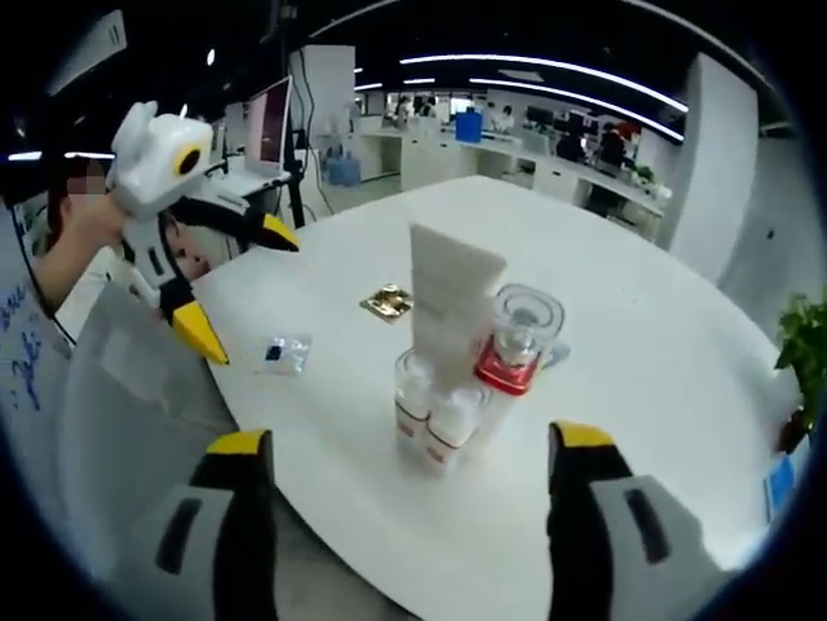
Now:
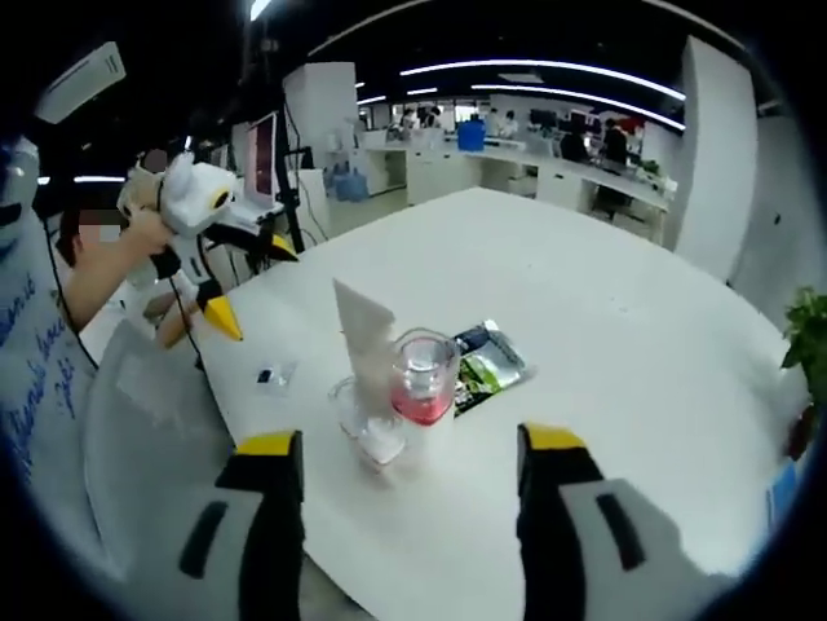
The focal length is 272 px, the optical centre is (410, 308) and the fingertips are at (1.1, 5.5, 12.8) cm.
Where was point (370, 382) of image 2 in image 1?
[444, 350]
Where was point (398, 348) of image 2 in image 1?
[500, 304]
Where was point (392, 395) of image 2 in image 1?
[476, 361]
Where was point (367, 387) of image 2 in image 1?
[435, 357]
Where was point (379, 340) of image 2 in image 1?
[475, 296]
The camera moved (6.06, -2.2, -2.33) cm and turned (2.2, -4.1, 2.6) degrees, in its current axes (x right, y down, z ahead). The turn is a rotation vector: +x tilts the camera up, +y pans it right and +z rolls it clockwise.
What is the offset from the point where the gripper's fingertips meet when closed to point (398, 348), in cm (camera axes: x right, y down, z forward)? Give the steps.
Match in image 1: (500, 304)
Lens distortion: small
Without the rotation = (500, 304) rotated by (-2.2, 4.1, -2.6) degrees = (522, 310)
Disparity in x = 522 - 398 = 124 px
Pixels from centre = 522 - 410 = 112 px
Depth = (focal length · move right - pixels from centre · move ahead) / disparity = (272 · 6.06 - 112 · (-2.33)) / 124 = (1648.32 - (-260.96)) / 124 = 1909.28 / 124 = 15.4 cm
Right of the camera = (x - centre x) · depth / focal length = (398 - 410) · 15.4 / 272 = -0.7 cm
Down from the camera = (y - centre y) · depth / focal length = (348 - 308) · 15.4 / 272 = 2.3 cm
From the fingertips = (right, down, depth) - fingertips = (-0.7, 2.3, 15.4) - (1.1, 5.5, 12.8) = (-1.8, -3.2, 2.6) cm
Would the fingertips close on that exact spot? no
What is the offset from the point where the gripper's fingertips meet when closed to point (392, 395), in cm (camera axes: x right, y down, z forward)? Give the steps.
Match in image 1: (476, 361)
Lens distortion: small
Without the rotation = (476, 361) rotated by (-2.2, 4.1, -2.6) degrees = (500, 370)
Disparity in x = 500 - 392 = 108 px
Pixels from centre = 500 - 410 = 90 px
Depth = (focal length · move right - pixels from centre · move ahead) / disparity = (272 · 6.06 - 90 · (-2.33)) / 108 = (1648.32 - (-209.7)) / 108 = 1858.02 / 108 = 17.2 cm
Right of the camera ≈ -1.2 cm
Down from the camera ≈ 5.7 cm
From the fingertips = (right, down, depth) - fingertips = (-1.2, 5.7, 17.2) - (1.1, 5.5, 12.8) = (-2.3, 0.2, 4.4) cm
Would the fingertips close on that exact spot? no
